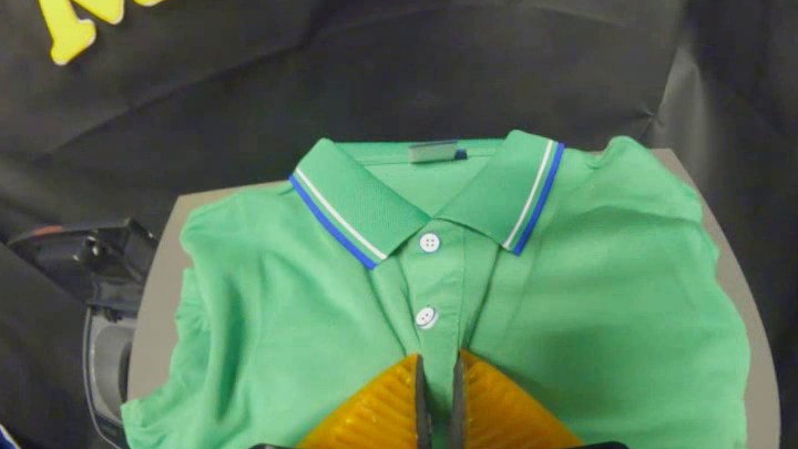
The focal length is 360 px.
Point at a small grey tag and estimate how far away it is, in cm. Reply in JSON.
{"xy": [435, 151], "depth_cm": 19.8}
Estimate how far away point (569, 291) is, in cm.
14.5
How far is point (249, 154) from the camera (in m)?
0.555
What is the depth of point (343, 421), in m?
0.089
